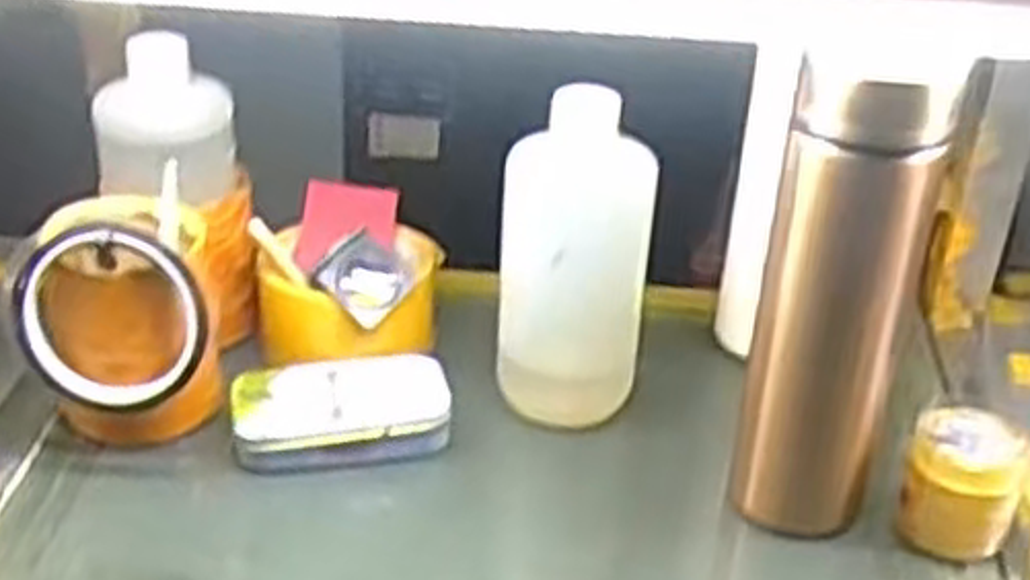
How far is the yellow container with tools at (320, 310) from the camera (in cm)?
74.7
